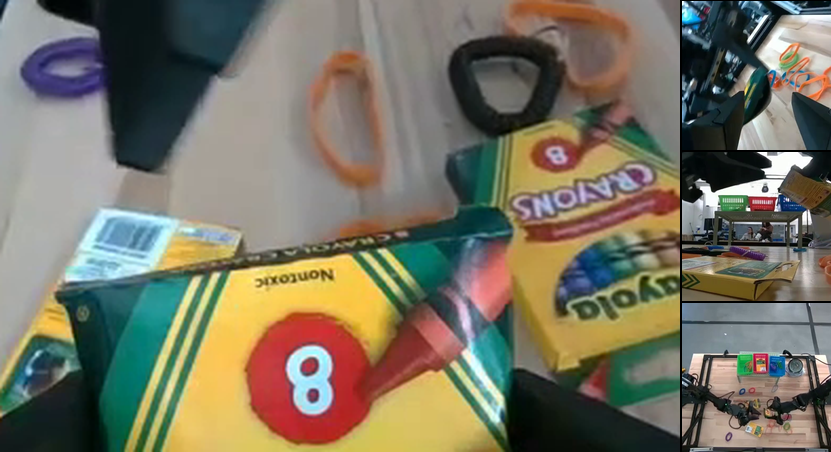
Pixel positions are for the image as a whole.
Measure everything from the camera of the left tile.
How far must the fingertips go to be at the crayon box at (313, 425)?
16 mm.

